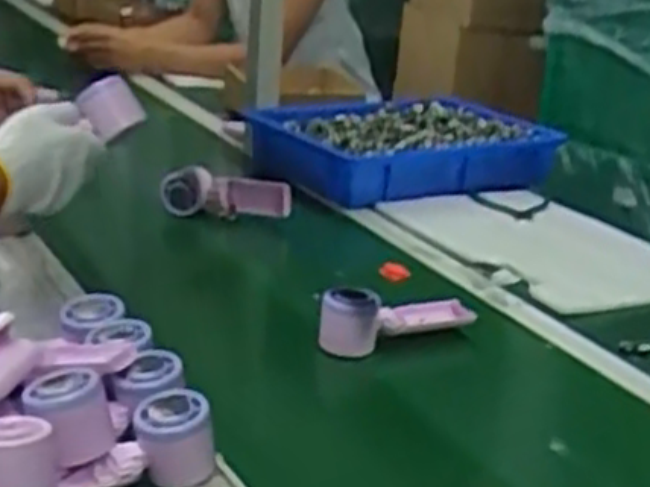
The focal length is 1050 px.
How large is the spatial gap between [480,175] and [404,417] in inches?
23.15

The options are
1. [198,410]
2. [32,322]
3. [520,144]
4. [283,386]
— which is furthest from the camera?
[520,144]

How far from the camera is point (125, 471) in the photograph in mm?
775

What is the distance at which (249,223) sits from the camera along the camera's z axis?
4.585 feet

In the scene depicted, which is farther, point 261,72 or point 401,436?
point 261,72

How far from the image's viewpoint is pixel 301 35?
7.329ft

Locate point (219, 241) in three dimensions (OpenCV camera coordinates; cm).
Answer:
(-14.1, -0.2, 142.2)

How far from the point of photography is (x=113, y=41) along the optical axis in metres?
2.223

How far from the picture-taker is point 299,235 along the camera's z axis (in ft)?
4.522

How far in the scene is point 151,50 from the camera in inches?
90.88

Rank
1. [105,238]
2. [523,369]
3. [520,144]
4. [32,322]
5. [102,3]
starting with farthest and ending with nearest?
[102,3]
[520,144]
[105,238]
[523,369]
[32,322]

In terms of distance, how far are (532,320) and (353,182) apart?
403 millimetres

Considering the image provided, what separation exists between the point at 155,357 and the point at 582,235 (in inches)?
30.86

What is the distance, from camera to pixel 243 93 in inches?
78.32

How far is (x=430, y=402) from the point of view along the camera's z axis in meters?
1.042

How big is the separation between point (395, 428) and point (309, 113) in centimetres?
76.6

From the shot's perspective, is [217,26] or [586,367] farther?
[217,26]

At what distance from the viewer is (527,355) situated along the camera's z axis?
42.33 inches

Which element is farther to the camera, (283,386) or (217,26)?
(217,26)

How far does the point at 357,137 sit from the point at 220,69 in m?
0.764

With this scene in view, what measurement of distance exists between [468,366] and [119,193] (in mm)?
576

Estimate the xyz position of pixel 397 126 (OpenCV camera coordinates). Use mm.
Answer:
(116, -186, 1684)

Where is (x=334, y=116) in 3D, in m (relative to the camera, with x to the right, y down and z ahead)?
(0.017, -0.206, 1.720)
